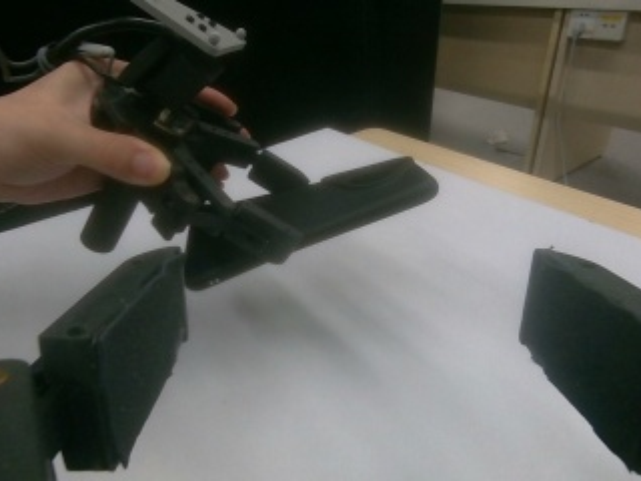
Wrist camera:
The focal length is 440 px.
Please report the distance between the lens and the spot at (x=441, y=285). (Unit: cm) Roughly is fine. It's roughly 35 cm from the lens.
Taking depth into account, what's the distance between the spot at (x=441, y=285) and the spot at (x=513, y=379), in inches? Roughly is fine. Estimated: 4 in.
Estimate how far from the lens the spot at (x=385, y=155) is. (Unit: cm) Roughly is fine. 57 cm.
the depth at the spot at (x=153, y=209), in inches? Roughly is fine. About 9 in.
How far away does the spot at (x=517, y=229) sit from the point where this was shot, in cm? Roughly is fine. I'd estimate 40 cm.
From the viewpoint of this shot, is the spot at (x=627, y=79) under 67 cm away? No
